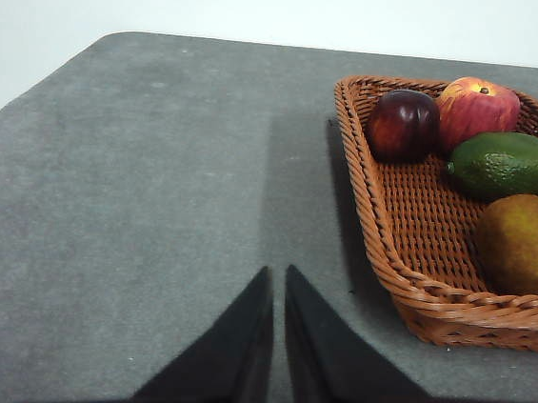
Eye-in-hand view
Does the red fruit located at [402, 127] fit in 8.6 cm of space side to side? Yes
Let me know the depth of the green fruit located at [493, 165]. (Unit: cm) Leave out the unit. 32.6
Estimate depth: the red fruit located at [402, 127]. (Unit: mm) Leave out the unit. 363
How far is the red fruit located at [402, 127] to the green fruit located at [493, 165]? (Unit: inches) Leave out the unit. 3.0
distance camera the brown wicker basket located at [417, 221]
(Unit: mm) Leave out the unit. 324
